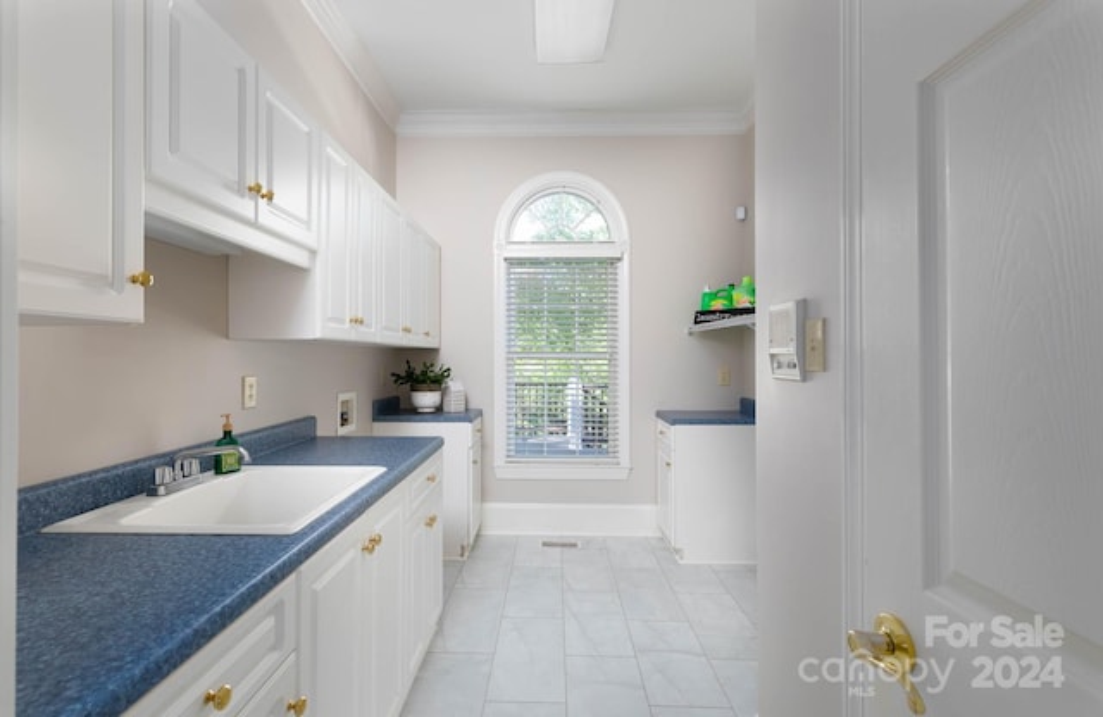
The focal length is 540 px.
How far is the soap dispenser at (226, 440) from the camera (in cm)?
167.3
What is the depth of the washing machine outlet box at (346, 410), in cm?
290.6
